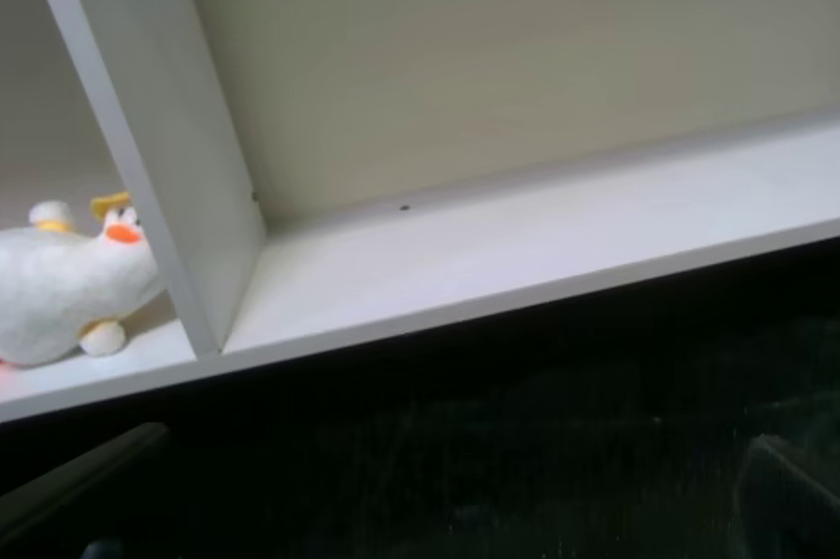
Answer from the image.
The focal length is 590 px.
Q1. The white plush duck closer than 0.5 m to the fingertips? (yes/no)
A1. Yes

